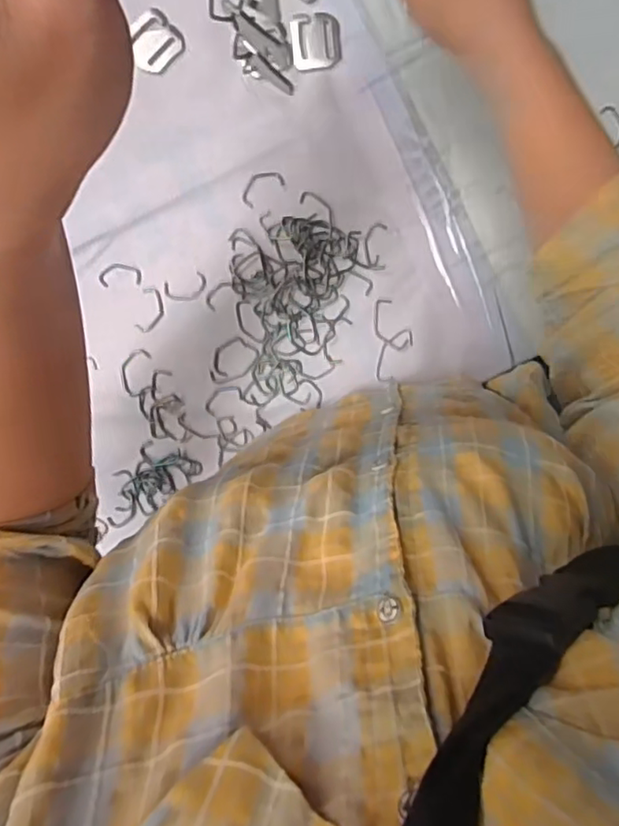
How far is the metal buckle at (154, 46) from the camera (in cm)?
44.3
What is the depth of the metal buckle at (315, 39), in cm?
45.2
